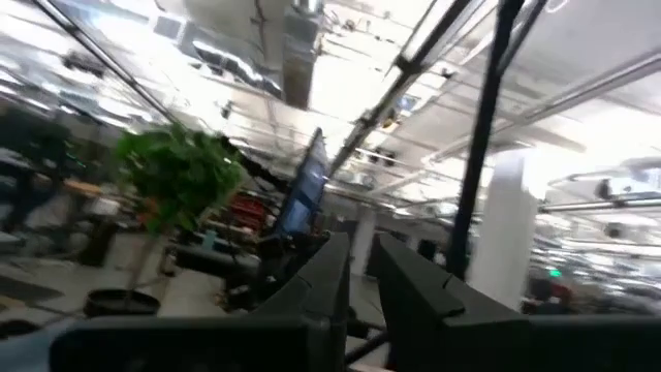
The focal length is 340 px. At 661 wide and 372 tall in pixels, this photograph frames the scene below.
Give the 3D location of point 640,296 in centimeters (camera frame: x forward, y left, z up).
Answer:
(360.6, -334.8, -116.6)

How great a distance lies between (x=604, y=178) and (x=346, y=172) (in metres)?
2.768

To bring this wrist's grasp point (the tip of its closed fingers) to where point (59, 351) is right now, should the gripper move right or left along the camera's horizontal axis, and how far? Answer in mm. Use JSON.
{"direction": "left", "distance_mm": 39}

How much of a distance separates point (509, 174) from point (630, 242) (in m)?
2.358

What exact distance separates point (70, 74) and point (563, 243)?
616.8cm

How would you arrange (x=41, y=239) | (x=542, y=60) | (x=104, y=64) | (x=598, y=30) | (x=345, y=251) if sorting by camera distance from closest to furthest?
(x=345, y=251) → (x=598, y=30) → (x=542, y=60) → (x=41, y=239) → (x=104, y=64)

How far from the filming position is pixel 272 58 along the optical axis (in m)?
3.031

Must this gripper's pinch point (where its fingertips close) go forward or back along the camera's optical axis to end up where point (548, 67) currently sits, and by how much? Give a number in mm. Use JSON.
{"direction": "forward", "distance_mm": 2208}

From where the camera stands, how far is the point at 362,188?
4360mm

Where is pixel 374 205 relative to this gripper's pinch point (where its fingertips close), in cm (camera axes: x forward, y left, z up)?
(421.0, -51.7, -18.9)

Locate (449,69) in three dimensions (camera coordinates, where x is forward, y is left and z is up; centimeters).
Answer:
(266.7, -93.2, 95.5)

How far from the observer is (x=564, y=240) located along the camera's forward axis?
404.1 cm

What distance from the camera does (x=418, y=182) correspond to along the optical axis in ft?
14.129

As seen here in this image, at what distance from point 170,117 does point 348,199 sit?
2.548m

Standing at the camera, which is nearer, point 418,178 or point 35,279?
point 35,279

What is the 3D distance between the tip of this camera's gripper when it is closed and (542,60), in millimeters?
2749

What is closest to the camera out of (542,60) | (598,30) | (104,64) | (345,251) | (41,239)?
(345,251)

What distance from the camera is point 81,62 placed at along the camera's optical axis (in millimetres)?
3675

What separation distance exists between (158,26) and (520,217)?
3478 millimetres

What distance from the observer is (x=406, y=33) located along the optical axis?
8.100ft

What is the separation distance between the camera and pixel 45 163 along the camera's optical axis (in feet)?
10.904

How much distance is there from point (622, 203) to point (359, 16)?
10.789ft

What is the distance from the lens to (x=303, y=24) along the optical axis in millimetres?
2492

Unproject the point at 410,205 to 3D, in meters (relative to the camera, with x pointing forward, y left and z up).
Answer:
(4.286, -0.986, -0.207)

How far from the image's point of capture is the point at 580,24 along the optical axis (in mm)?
1972

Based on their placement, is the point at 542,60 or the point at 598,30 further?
the point at 542,60

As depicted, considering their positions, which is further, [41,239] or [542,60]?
[41,239]
